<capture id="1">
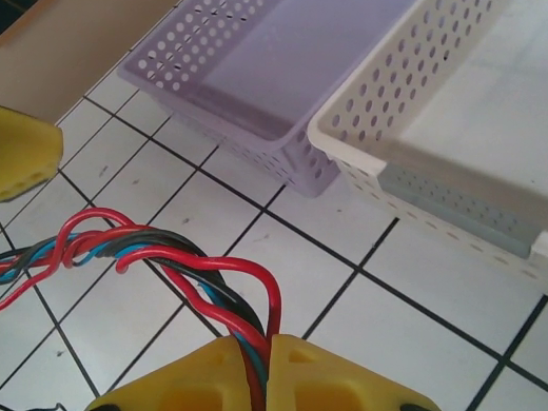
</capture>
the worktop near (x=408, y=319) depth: 26.4 centimeters
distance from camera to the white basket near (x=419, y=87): 33.2 centimeters
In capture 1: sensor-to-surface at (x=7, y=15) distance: 56.3 centimeters
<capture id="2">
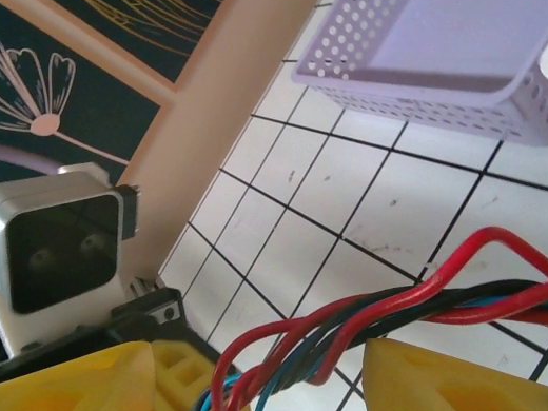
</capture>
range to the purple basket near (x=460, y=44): 41.0 centimeters
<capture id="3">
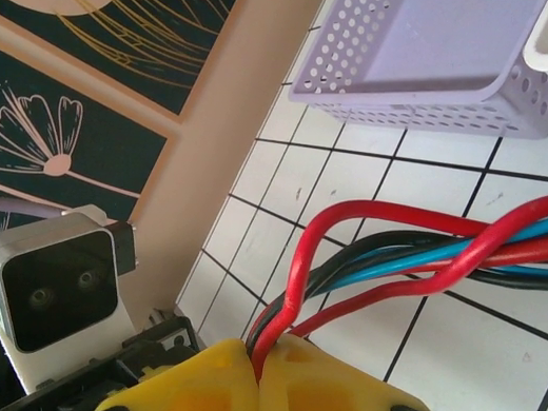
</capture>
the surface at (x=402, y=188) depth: 39.8 centimeters
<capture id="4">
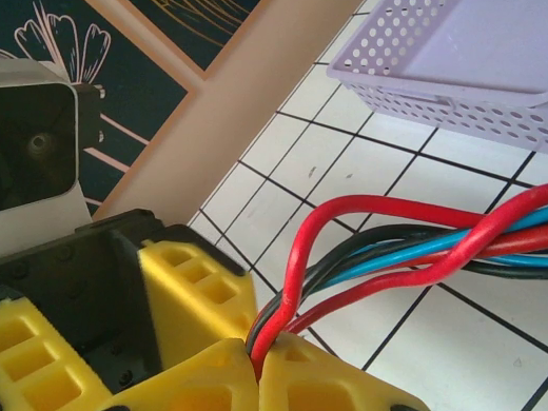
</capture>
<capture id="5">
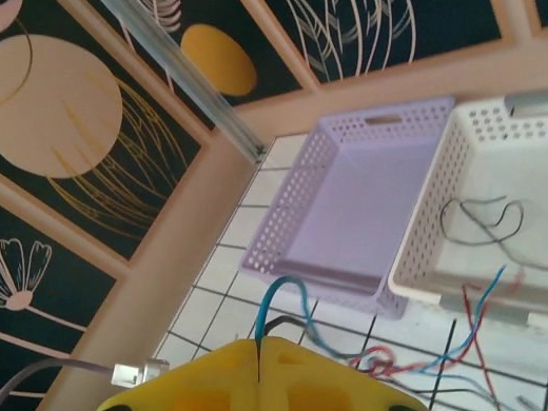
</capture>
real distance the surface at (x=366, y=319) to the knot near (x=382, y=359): 6.1 centimeters
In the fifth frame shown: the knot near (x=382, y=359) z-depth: 52.4 centimeters
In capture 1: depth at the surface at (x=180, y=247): 10.7 centimeters
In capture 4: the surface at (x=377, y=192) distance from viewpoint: 42.9 centimeters
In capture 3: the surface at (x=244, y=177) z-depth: 66.1 centimeters
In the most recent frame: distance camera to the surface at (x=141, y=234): 84.2 centimeters
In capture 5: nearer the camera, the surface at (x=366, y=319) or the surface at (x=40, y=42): the surface at (x=366, y=319)
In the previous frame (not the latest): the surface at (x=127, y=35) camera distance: 61.1 centimeters
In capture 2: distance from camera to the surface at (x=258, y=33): 71.7 centimeters
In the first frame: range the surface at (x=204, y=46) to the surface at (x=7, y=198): 31.6 centimeters
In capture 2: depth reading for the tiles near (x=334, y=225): 43.2 centimeters
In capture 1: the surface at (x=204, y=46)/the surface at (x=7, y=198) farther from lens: the surface at (x=204, y=46)
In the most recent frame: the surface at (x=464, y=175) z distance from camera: 60.6 centimeters
